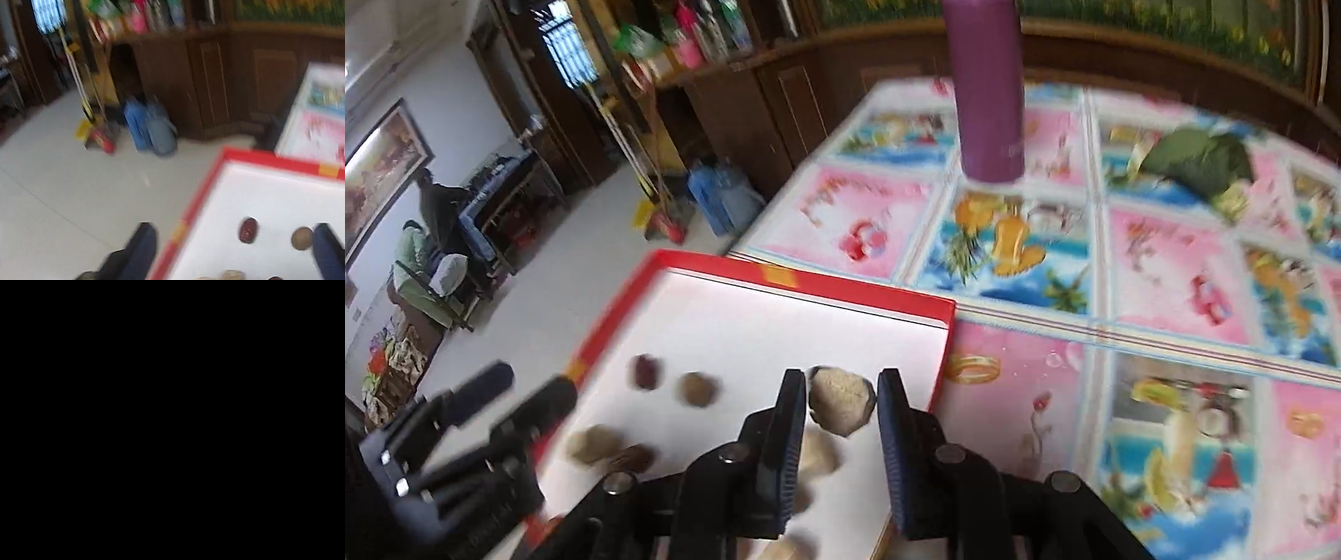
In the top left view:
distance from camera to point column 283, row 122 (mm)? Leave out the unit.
401
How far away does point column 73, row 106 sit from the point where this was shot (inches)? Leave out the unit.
116.0
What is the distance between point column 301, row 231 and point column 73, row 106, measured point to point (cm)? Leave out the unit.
308.0
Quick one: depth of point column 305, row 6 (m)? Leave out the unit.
1.027
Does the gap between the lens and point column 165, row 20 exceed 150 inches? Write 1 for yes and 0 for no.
0
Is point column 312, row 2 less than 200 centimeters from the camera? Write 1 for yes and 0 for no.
1
